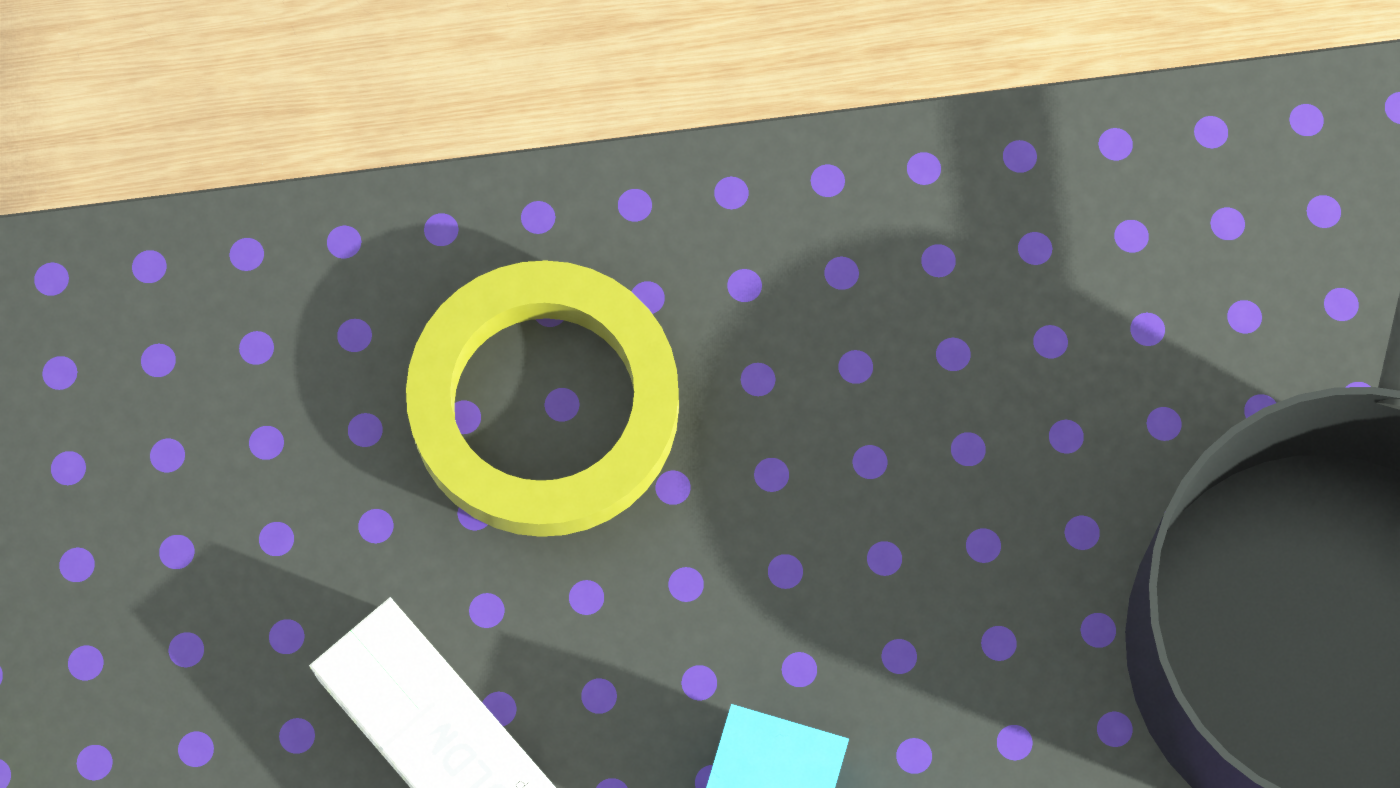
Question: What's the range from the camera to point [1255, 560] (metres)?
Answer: Approximately 1.40 metres.

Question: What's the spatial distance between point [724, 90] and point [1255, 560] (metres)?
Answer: Approximately 1.04 metres.

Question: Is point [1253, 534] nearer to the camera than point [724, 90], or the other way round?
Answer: Point [1253, 534].

